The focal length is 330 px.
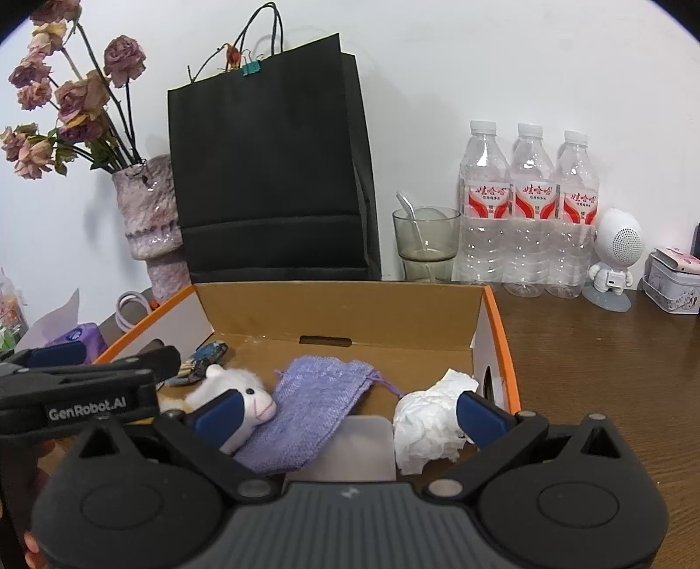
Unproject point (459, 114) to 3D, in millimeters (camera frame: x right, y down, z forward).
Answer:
(143, -264, 352)

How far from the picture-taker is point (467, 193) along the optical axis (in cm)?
35.9

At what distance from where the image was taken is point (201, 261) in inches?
16.34

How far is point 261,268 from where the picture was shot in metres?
0.405

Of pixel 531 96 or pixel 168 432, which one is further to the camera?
pixel 531 96

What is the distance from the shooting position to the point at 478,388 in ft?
0.845

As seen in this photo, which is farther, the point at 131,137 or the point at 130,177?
the point at 130,177

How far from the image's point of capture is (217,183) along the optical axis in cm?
36.2

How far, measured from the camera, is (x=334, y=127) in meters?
0.292

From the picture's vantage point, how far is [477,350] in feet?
0.929

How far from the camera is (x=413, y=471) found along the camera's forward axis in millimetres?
183

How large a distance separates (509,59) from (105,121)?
0.551m

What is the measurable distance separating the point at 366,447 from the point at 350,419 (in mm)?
25

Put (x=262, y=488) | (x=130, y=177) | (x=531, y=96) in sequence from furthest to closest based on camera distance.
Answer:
(x=130, y=177), (x=531, y=96), (x=262, y=488)

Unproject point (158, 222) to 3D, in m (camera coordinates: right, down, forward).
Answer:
(-0.285, -0.137, 0.408)

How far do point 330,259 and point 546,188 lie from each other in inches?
11.10

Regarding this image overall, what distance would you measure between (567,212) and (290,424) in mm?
393

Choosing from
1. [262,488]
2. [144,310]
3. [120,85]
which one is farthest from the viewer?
[144,310]

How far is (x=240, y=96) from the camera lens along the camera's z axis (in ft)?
1.014

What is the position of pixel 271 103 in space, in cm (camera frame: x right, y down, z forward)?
(-9.1, -24.0, 30.4)

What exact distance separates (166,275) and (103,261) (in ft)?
1.262

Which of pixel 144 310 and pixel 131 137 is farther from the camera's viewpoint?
pixel 144 310

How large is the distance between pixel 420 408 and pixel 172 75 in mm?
625
